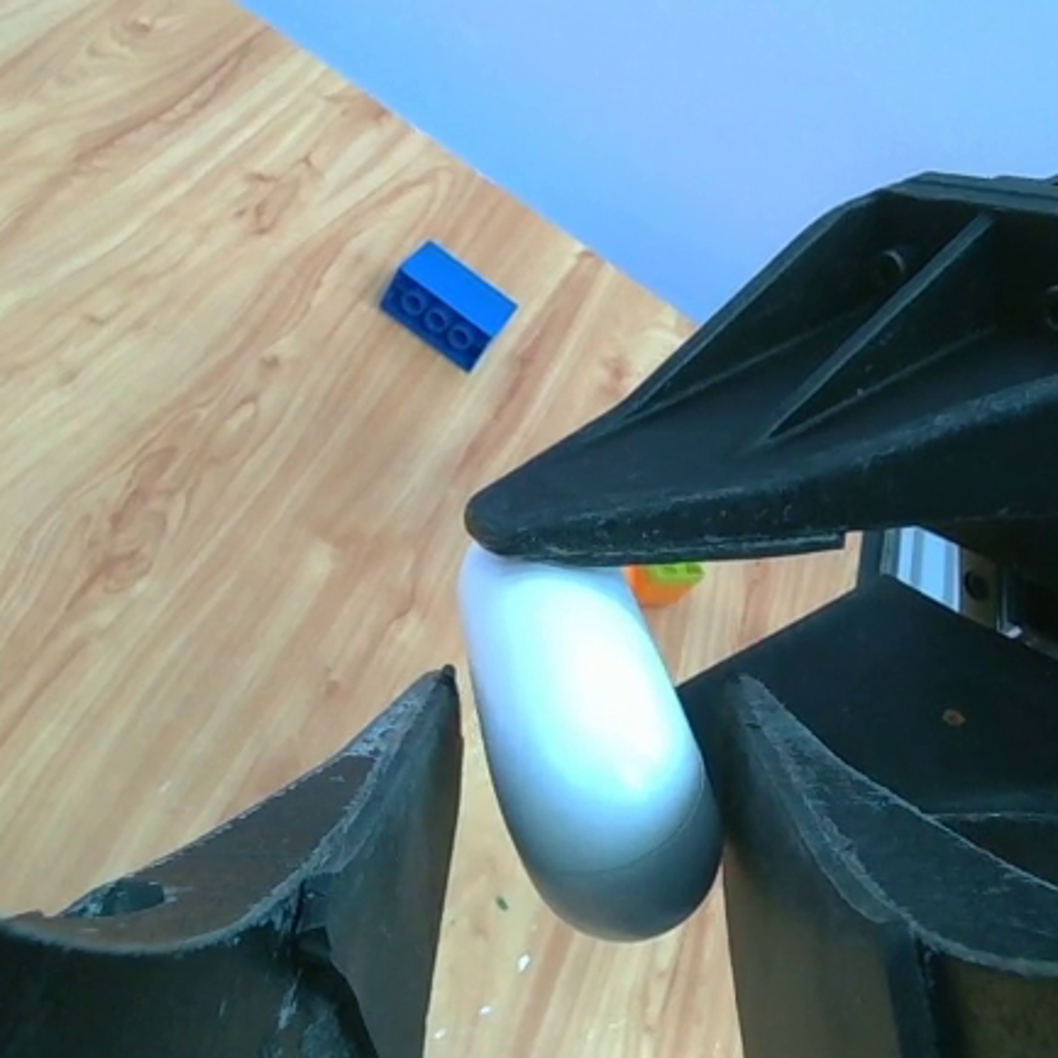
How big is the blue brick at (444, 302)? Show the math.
Actual size ≈ 6.3 cm
Endpoints: (399, 268), (492, 339)
Size in the image = √((492 − 399)² + (339 − 268)²) = 117 px
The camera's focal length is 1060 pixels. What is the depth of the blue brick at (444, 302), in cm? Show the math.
Distance = focal length × actual size / size in the image = 1060 × 6.3 / 117 = 57.1 cm
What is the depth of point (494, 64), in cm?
72.5
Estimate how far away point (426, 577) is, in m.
0.516
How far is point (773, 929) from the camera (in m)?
0.097
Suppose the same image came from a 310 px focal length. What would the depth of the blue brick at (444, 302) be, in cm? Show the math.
Distance = focal length × actual size / size in the image = 310 × 6.3 / 117 = 16.7 cm
